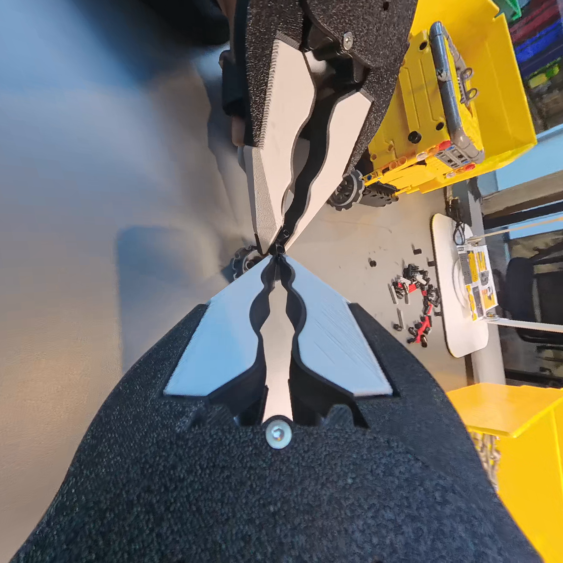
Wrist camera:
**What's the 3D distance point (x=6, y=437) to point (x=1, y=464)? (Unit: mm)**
about 11 millimeters

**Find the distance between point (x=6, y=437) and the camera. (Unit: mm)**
about 107 millimeters

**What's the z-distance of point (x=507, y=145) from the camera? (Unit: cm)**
about 42.3 centimeters

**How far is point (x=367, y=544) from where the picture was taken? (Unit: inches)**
about 1.5 inches

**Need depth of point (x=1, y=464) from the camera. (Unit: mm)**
about 105 millimeters

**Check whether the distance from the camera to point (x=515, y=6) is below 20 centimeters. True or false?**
false

